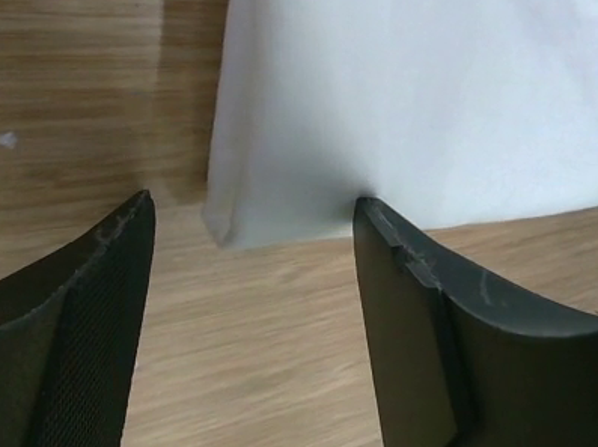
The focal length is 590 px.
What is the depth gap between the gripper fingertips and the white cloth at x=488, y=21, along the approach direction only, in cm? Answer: ~3.8 centimetres.
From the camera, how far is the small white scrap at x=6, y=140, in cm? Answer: ~13.1 centimetres.
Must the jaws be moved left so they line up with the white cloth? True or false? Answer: False.
